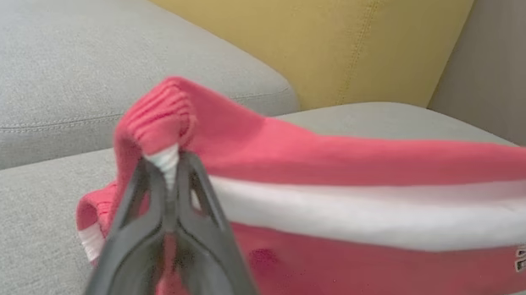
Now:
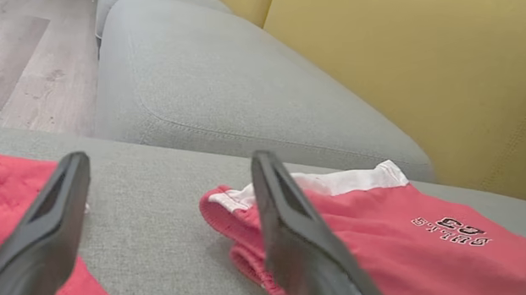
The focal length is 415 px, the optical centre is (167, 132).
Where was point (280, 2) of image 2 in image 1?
out of view
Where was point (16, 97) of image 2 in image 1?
out of view
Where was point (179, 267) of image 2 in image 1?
out of view
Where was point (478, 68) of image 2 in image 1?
out of view
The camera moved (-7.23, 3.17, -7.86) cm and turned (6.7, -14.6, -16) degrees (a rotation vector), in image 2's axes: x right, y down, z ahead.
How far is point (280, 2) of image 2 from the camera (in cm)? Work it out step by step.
In image 1: out of view, so can't triangulate
Depth ≈ 152.9 cm
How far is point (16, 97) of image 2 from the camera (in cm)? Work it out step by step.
In image 1: out of view, so can't triangulate
Depth ≈ 126.6 cm
